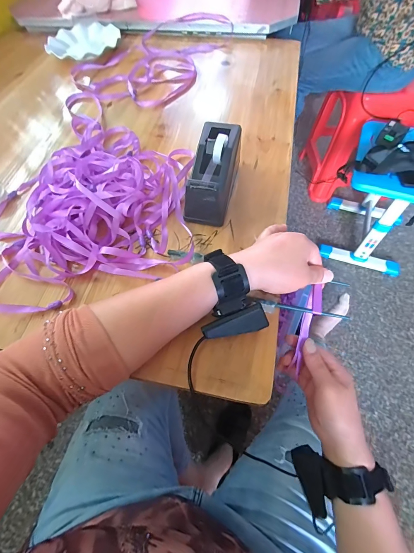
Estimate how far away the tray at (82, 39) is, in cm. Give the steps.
Edges: (44, 48), (120, 34)
Physical span: about 20.1 cm
Span in the image = sqrt((120 - 44)^2 + (48 - 34)^2) = 77 px
Focal length: about 270 px
Distance = focal length * physical span / span in the image = 270 * 20.1 / 77 = 70.5 cm
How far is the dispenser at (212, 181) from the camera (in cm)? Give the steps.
Edges: (226, 123), (200, 224)
Physical span: about 15.6 cm
Span in the image = sqrt((226 - 200)^2 + (224 - 123)^2) = 104 px
Distance = focal length * physical span / span in the image = 270 * 15.6 / 104 = 40.5 cm
